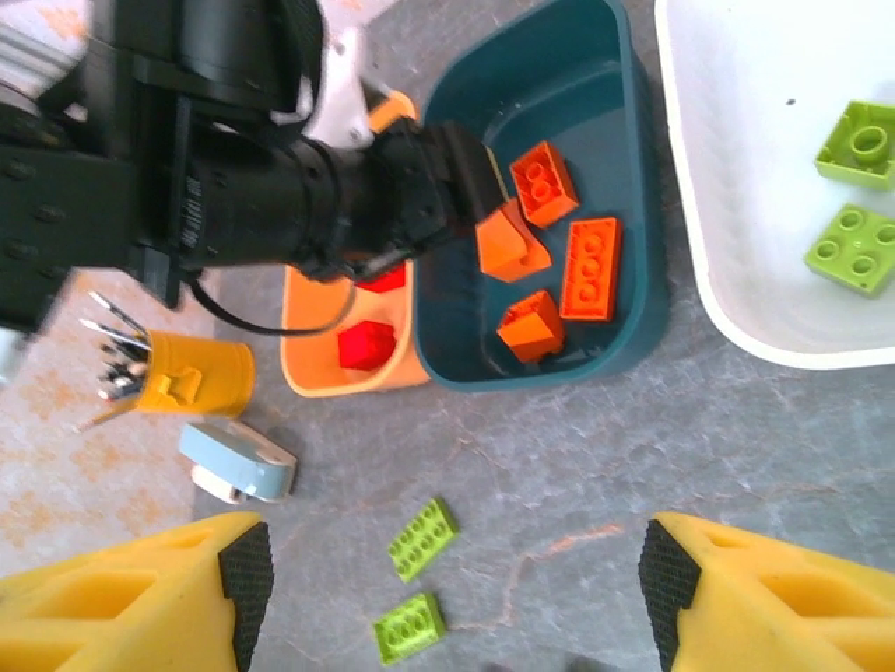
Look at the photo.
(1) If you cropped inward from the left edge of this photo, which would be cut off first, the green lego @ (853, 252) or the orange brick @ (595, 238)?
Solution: The orange brick
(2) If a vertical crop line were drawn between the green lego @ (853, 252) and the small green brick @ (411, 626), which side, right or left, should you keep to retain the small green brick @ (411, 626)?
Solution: Left
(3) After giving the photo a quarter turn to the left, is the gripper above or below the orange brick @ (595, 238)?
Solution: Below
